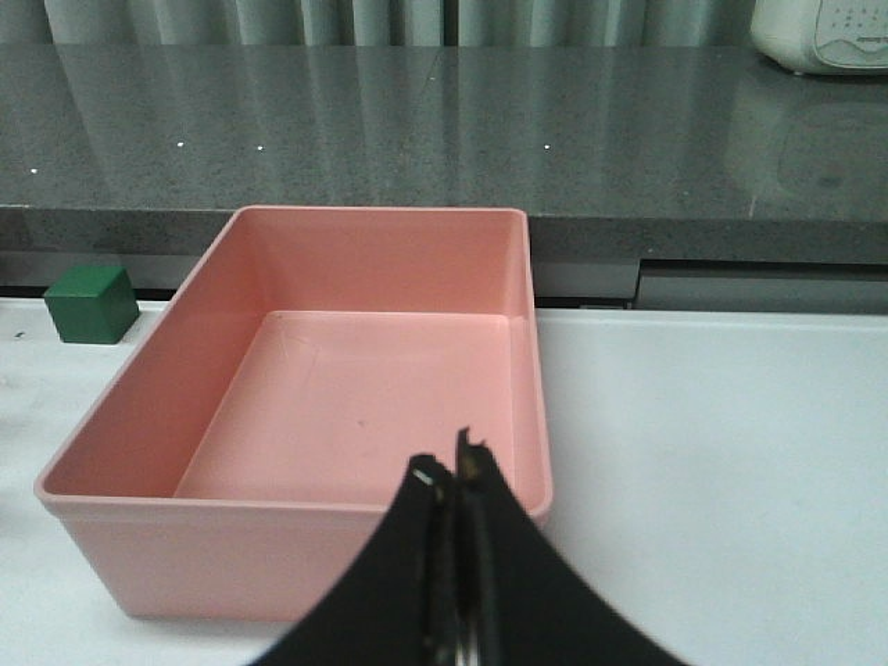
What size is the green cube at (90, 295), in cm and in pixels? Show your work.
Physical span ≈ 6.5 cm
Edges: (90, 267), (90, 342)
Span in the image = 342 - 267 = 75 px
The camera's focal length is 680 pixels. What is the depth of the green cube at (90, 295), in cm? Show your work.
Distance = focal length * physical span / span in the image = 680 * 6.5 / 75 = 58.9 cm
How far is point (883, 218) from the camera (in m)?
0.560
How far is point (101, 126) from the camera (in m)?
0.779
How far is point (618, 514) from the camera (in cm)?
42.7
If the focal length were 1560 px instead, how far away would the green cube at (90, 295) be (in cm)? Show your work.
Distance = focal length * physical span / span in the image = 1560 * 6.5 / 75 = 135.2 cm
